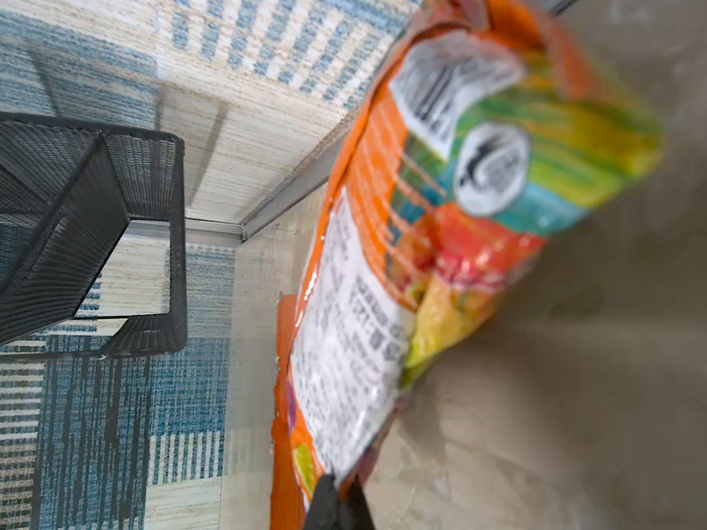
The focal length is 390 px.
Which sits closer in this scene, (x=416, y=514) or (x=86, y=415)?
(x=416, y=514)

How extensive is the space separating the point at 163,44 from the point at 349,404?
201mm

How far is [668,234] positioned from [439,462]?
87 millimetres

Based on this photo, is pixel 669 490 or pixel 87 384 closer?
pixel 669 490

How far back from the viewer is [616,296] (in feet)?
0.28

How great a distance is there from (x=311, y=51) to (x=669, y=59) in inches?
6.06

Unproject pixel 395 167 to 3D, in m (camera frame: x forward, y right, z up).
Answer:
(0.073, 0.008, 0.017)

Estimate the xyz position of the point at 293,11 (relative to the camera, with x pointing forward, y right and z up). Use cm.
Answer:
(17.0, -2.6, 10.2)

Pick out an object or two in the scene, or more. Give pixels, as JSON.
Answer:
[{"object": "orange snack packet", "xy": [418, 234]}]

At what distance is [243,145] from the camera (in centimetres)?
30.5

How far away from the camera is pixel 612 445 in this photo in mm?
83

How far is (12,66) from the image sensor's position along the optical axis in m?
0.22

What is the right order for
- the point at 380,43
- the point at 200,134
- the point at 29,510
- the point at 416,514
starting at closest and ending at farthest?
the point at 416,514
the point at 380,43
the point at 200,134
the point at 29,510

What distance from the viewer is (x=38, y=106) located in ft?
0.89

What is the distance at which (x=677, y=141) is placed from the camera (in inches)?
3.04

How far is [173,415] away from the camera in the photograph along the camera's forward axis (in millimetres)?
595

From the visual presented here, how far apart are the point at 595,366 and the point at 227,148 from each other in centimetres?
29.7

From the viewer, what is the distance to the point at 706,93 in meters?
0.07
